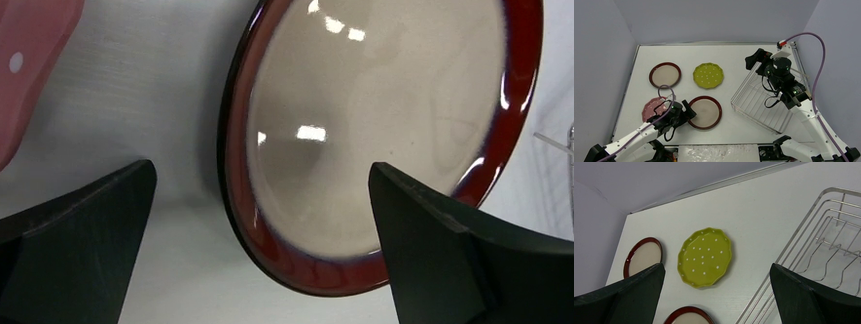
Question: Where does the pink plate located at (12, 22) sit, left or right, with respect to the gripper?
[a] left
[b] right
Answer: a

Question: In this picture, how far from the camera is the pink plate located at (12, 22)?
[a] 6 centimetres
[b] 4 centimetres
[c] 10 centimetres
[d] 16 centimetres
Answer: c

